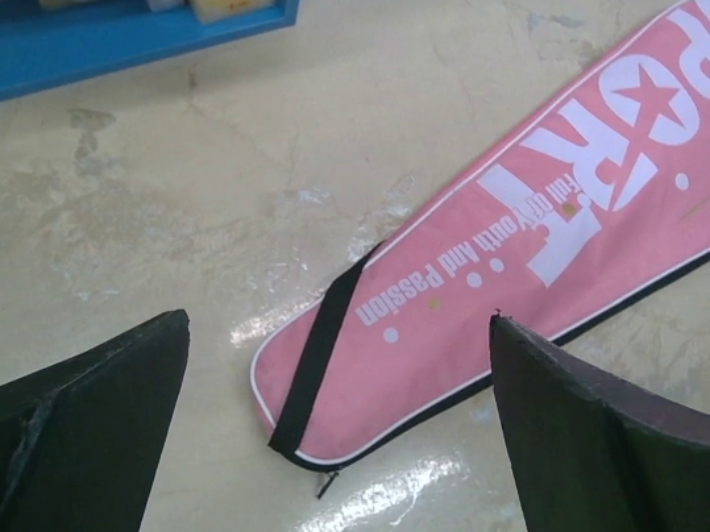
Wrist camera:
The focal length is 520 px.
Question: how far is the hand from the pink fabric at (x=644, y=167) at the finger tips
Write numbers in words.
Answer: Sixteen inches.

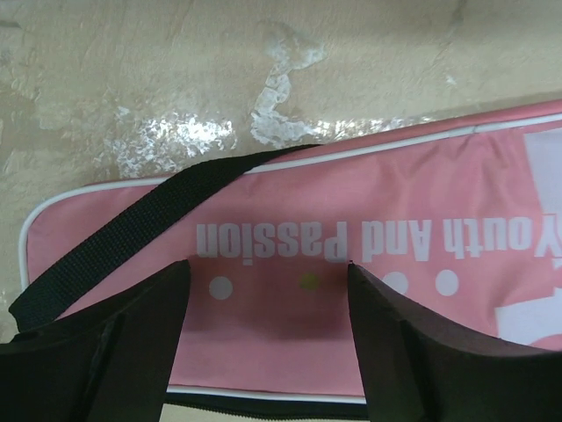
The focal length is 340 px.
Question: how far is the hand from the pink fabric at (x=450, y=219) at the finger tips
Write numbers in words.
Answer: Four inches.

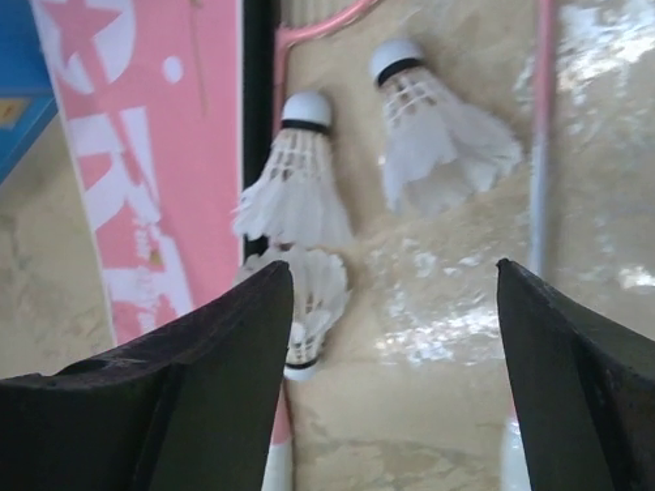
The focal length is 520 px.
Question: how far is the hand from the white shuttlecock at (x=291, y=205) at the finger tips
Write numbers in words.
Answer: Five inches.

